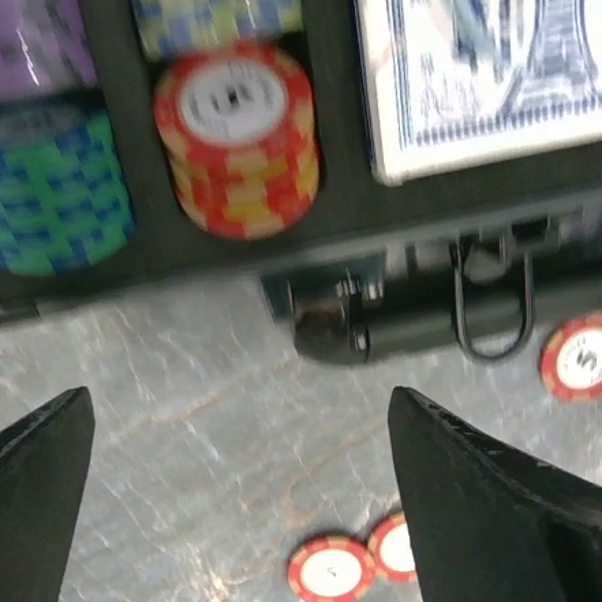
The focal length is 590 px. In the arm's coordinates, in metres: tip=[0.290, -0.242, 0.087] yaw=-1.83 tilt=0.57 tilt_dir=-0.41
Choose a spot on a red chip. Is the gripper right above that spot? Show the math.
Red chip: at (586, 358)
Where the gripper would land: (221, 316)
Offset right in the picture ≈ 0.150 m
Offset up in the picture ≈ -0.022 m
Picture right, in the arm's axes = (cos(yaw), sin(yaw)) = (cos(-1.83), sin(-1.83)) = (-0.256, -0.967)
Picture up, in the arm's axes = (-sin(yaw), cos(yaw)) = (0.967, -0.256)
Move = offset right · picture right + offset up · picture up = 0.150 · (-0.256, -0.967) + (-0.022) · (0.967, -0.256) = (-0.060, -0.139) m
Goal = tip + move = (0.290, -0.242) + (-0.060, -0.139) = (0.230, -0.381) m
Length of the move = √((-0.060)² + (-0.139)²) = 0.151 m
Lined up (within 0.02 m)? 0.151 ≥ 0.02, so no
